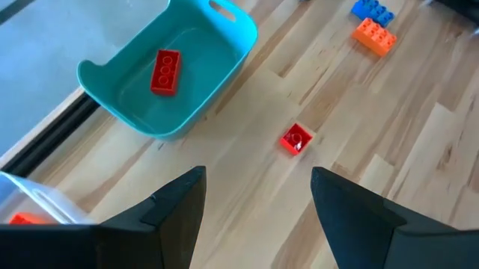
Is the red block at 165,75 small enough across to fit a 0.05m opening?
Yes.
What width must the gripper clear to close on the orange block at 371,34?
About 3.7cm.
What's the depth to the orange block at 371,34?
About 39.1cm.
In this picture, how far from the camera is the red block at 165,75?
About 34.3cm.
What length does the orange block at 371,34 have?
About 6.1cm.
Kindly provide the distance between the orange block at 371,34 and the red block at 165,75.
About 33.2cm.
